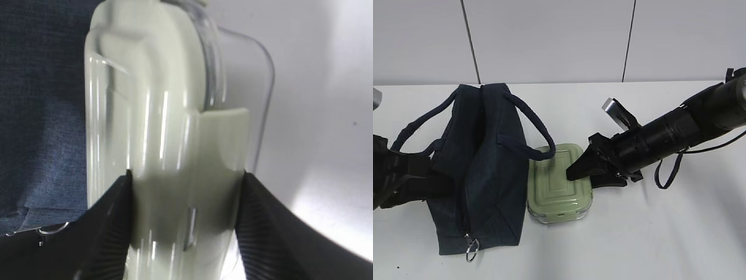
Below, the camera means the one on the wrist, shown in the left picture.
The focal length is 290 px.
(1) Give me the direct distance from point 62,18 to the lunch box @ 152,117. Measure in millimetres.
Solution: 109 mm
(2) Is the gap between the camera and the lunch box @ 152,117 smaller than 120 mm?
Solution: yes
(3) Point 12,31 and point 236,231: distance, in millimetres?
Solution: 150 mm
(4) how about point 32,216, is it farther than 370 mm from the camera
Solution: no
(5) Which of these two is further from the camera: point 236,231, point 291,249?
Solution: point 236,231
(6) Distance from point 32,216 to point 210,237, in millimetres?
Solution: 141 mm
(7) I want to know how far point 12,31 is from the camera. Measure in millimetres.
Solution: 152 mm
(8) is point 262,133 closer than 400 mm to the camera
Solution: yes
